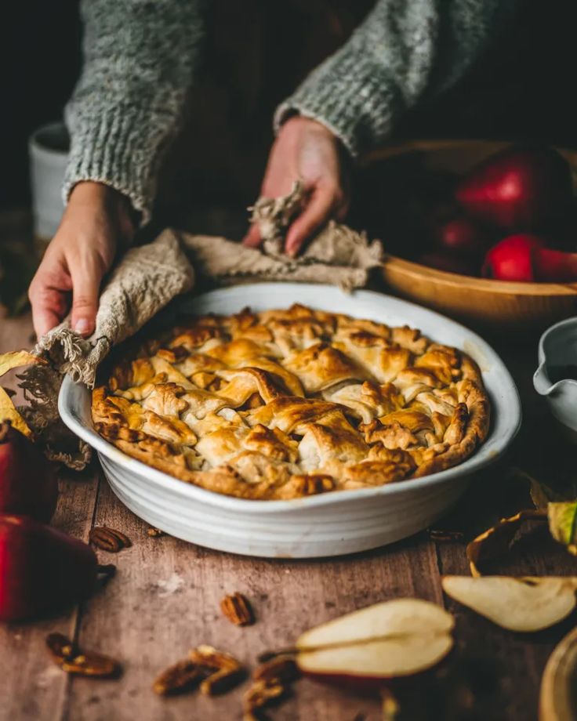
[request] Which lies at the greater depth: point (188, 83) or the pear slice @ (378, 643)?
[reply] Point (188, 83).
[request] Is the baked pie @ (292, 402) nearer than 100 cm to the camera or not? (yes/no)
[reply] Yes.
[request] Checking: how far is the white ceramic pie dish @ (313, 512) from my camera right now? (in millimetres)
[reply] 659 mm.
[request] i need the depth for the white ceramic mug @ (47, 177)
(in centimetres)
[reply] 103.4 cm.
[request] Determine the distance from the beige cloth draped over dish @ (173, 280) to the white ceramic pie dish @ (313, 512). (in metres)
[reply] 0.247 m.
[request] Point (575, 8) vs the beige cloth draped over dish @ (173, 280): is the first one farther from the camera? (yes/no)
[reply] Yes.
